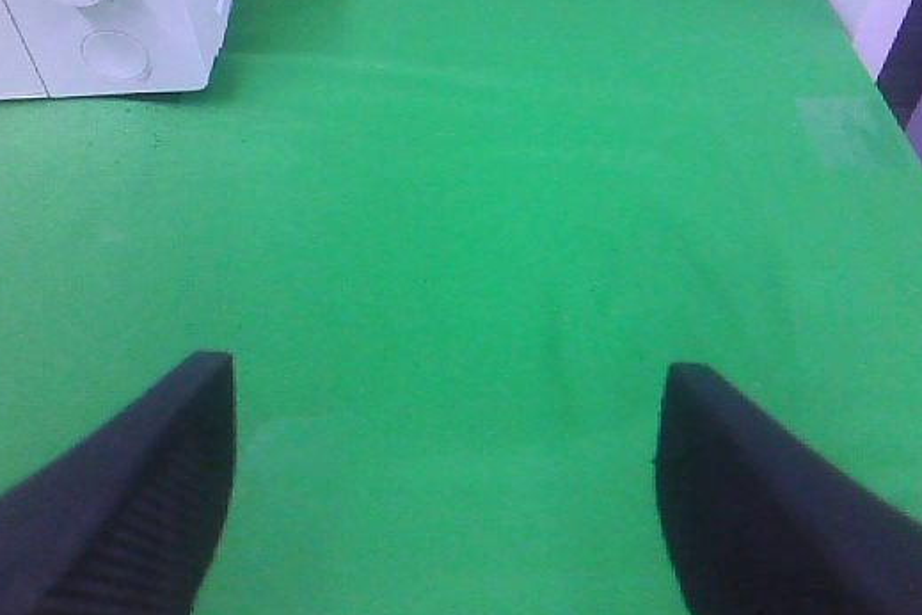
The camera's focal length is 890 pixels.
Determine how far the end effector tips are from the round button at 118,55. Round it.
My estimate: 0.43 meters.
